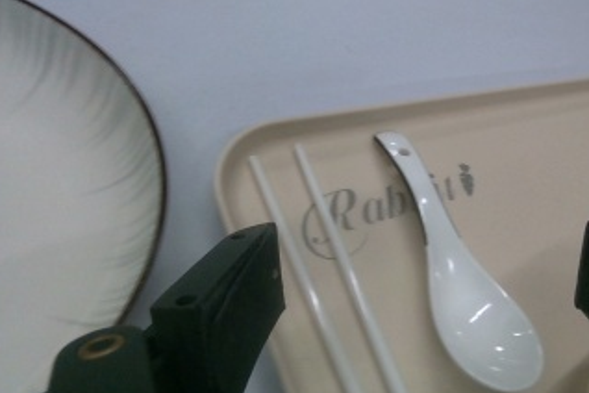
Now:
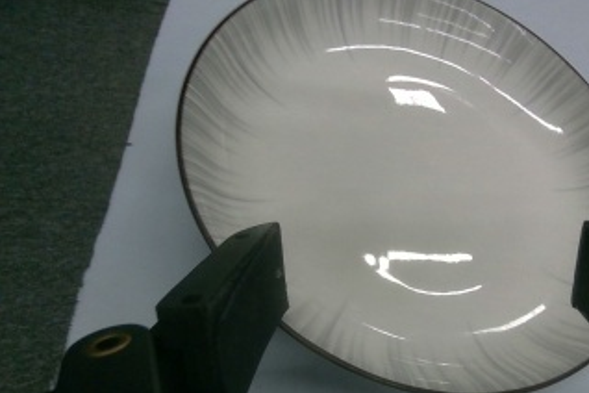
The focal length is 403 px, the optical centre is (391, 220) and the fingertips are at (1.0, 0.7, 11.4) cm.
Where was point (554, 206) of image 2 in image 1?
[88, 216]
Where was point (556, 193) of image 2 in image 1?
[92, 196]
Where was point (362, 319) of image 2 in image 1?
out of view
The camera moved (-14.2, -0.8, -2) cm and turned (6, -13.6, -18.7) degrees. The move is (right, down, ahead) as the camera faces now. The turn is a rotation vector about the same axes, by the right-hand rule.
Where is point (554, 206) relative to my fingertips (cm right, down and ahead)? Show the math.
In image 1: (88, 216)
Lens distortion: small
Corrected for the turn = (88, 216) rotated by (-6, 13.6, 18.7) degrees = (225, 186)
Shift in x = 225 − 554 = -329 px
Pixels from centre = 225 − 391 = -166 px
Depth = (focal length × move right − pixels from centre × move ahead) / shift = (403 × (-14.2) − (-166) × (-2)) / (-329) = (-5722.6 − 332) / (-329) = -6054.6 / (-329) = 18.4 cm
Right of the camera = (x − centre x) × depth / focal length = (554 − 391) × 18.4 / 403 = 7.4 cm
Down from the camera = (y − centre y) × depth / focal length = (206 − 220) × 18.4 / 403 = -0.6 cm
Offset = (right, down, depth) − fingertips = (7.4, -0.6, 18.4) − (1.0, 0.7, 11.4) = (6.4, -1.3, 7.0) cm
Between the fingers? no
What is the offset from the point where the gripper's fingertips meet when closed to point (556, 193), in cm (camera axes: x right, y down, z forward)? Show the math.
In image 1: (92, 196)
Lens distortion: small
Corrected for the turn = (92, 196) rotated by (-6, 13.6, 18.7) degrees = (234, 170)
Shift in x = 234 − 556 = -322 px
Pixels from centre = 234 − 391 = -157 px
Depth = (focal length × move right − pixels from centre × move ahead) / shift = (403 × (-14.2) − (-157) × (-2)) / (-322) = (-5722.6 − 314) / (-322) = -6036.6 / (-322) = 18.7 cm
Right of the camera = (x − centre x) × depth / focal length = (556 − 391) × 18.7 / 403 = 7.7 cm
Down from the camera = (y − centre y) × depth / focal length = (193 − 220) × 18.7 / 403 = -1.3 cm
Offset = (right, down, depth) − fingertips = (7.7, -1.3, 18.7) − (1.0, 0.7, 11.4) = (6.7, -2.0, 7.3) cm
Between the fingers? no
